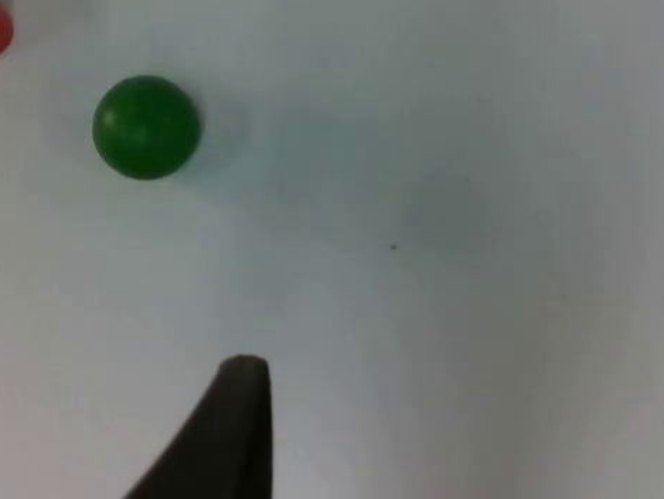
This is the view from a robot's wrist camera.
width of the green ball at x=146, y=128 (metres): 0.043
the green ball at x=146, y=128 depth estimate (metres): 0.350
